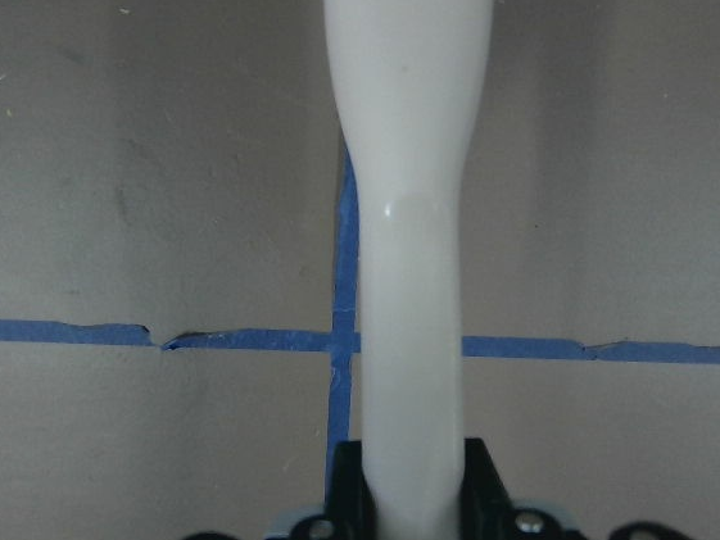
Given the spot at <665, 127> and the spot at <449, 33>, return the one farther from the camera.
The spot at <665, 127>.
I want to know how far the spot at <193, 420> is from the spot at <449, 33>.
0.207 m.
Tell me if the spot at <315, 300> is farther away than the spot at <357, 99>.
Yes.
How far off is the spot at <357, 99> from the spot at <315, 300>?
0.130 m.
